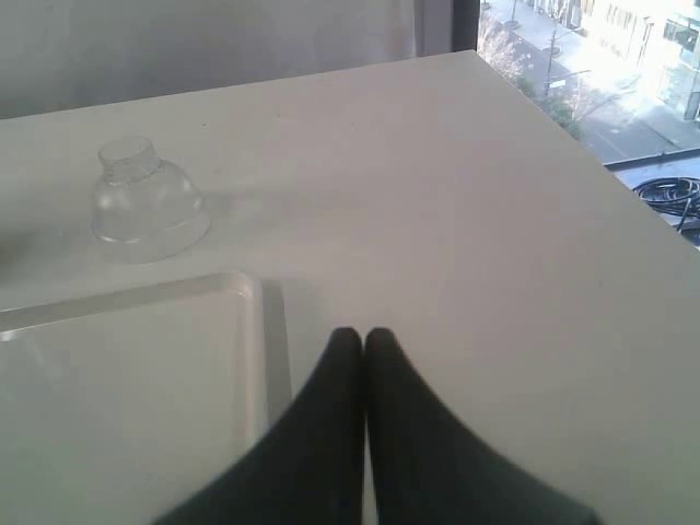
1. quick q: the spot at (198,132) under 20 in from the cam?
Nope.
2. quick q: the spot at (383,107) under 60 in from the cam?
Yep.
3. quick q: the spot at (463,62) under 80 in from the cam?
Yep.
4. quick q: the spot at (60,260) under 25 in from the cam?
Yep.
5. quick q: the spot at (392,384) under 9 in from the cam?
Yep.
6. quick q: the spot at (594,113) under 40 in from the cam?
Nope.
